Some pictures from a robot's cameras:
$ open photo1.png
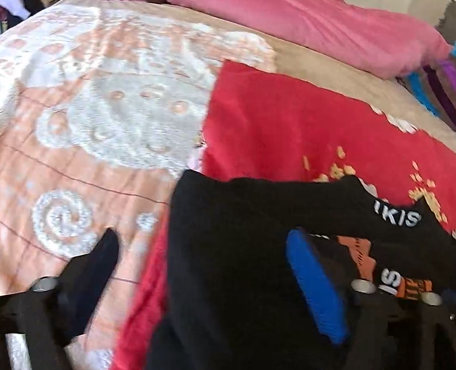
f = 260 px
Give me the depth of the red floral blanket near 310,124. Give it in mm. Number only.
338

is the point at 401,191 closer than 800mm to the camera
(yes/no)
yes

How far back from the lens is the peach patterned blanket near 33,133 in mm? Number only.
244

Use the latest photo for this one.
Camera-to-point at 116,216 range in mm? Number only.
217

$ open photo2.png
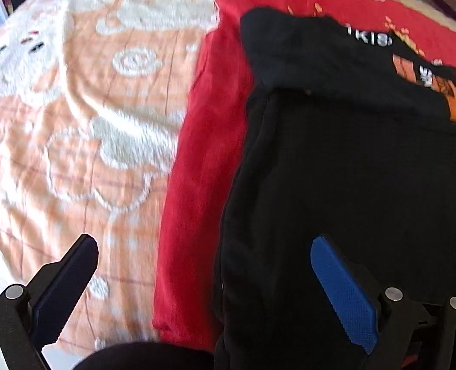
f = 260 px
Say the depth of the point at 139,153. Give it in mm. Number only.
236

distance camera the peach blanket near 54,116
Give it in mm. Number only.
257

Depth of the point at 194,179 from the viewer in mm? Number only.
204

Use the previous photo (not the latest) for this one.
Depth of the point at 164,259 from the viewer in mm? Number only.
194

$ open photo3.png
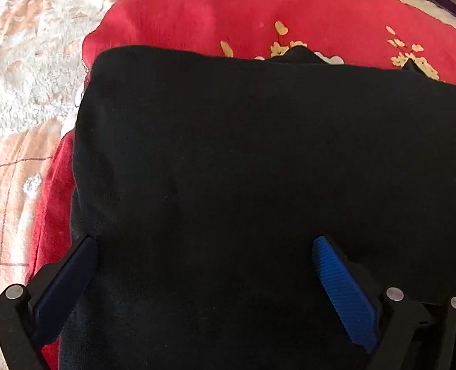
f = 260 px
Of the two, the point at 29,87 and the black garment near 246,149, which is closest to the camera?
black garment near 246,149

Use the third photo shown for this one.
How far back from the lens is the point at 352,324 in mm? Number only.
71

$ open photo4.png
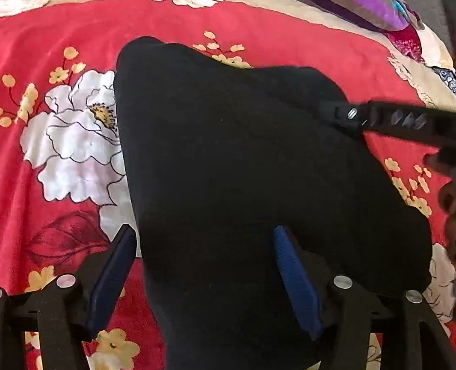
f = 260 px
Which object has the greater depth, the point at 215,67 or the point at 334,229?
point at 215,67

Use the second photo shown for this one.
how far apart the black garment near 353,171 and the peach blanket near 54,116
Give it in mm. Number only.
328

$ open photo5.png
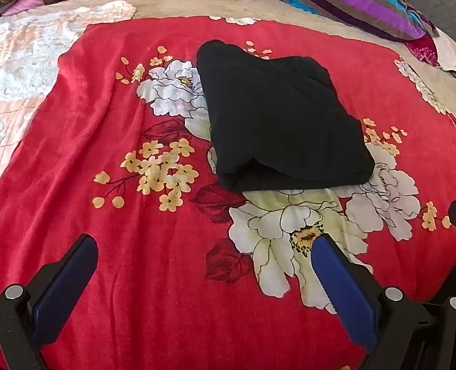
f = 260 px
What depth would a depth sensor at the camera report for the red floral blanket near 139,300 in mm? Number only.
198

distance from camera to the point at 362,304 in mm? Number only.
71

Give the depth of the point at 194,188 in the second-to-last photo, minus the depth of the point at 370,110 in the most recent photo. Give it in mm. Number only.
-285

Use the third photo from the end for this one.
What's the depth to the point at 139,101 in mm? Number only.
126

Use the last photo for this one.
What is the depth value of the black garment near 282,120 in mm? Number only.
269

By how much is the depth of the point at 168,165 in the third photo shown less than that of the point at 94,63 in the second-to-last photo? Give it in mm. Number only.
116

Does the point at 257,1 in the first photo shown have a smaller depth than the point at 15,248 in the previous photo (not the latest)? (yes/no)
no

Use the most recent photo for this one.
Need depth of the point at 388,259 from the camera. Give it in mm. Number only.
240

